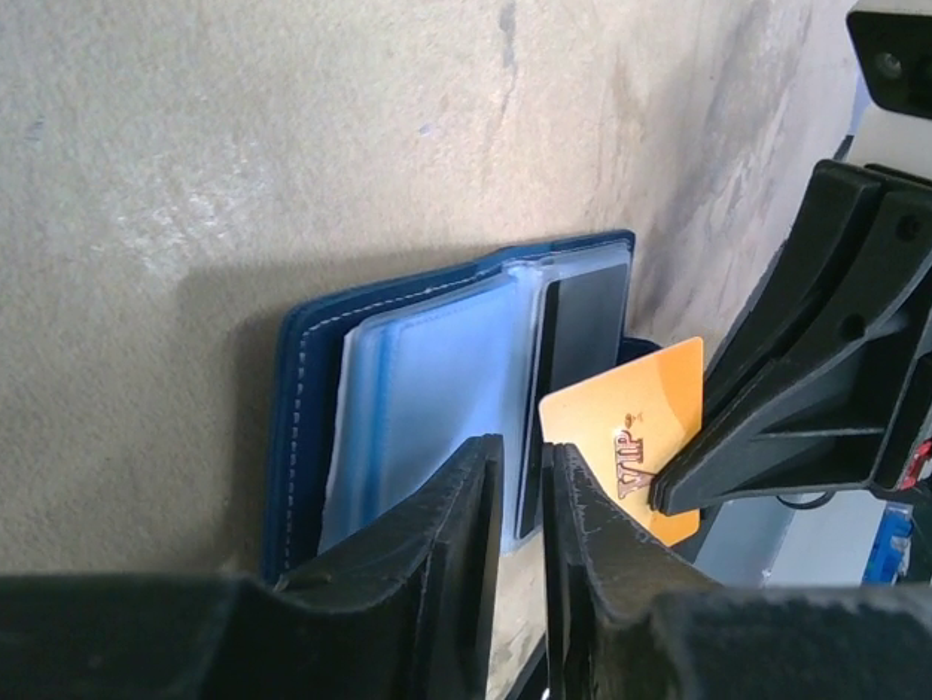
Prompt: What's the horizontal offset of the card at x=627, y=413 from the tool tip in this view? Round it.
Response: Right: 0.03m

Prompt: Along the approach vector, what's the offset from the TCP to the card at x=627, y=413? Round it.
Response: 0.03m

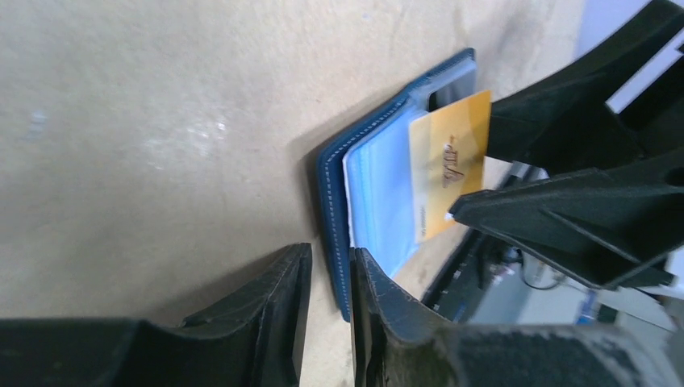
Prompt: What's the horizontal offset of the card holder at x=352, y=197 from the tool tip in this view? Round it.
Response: Right: 0.01m

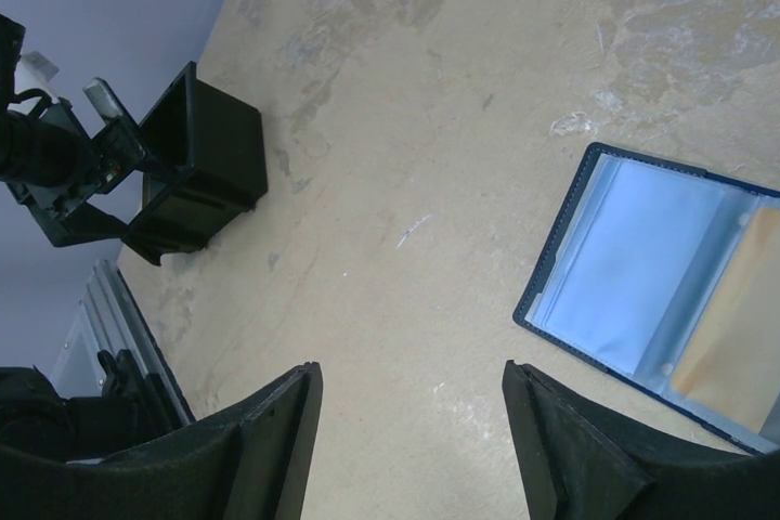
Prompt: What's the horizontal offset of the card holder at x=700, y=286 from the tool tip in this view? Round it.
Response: Right: 0.13m

